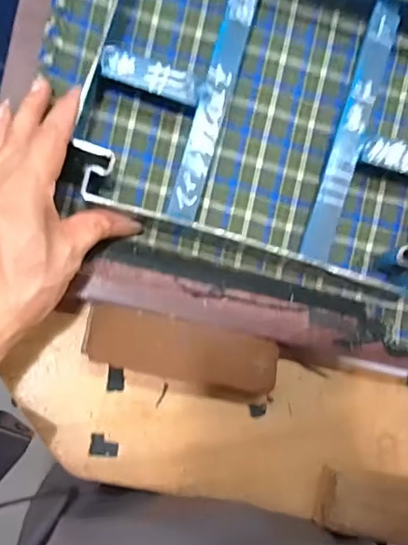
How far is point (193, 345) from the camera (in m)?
0.39
